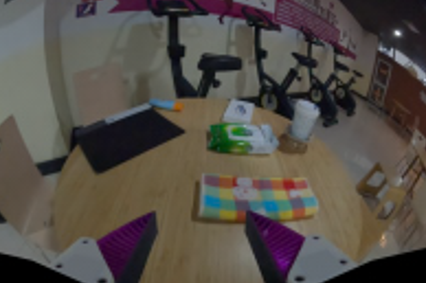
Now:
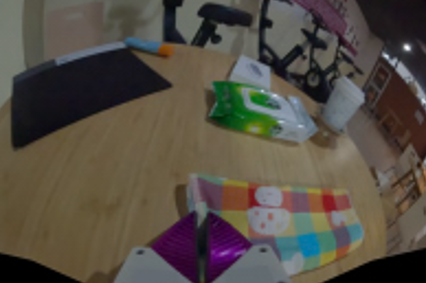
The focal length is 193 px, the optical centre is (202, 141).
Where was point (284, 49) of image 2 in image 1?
[281, 74]
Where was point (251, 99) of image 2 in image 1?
[232, 133]
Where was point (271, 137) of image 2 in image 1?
[247, 153]
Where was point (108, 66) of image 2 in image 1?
[144, 123]
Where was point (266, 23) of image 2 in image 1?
[261, 53]
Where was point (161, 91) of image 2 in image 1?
[179, 135]
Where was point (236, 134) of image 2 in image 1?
[224, 155]
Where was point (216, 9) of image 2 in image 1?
[211, 61]
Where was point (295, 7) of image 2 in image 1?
[285, 31]
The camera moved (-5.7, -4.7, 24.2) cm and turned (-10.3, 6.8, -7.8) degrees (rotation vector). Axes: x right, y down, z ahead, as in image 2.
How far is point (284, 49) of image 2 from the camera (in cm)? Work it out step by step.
In image 1: (281, 74)
Lens distortion: too large to triangulate
Estimated depth ~ 269.5 cm
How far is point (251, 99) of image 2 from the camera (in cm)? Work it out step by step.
In image 1: (232, 133)
Lens distortion: small
Corrected for the turn = (232, 133) rotated by (10.3, -6.8, 7.8) degrees = (212, 101)
Shift in x = 212 - 251 = -39 px
Pixels from centre = 212 - 202 = 10 px
Depth = (focal length * move right - pixels from centre * move ahead) / shift = (193 * (-5.7) - 10 * 24.2) / (-39) = (-1100.1 - 242) / (-39) = -1342.1 / (-39) = 34.4 cm
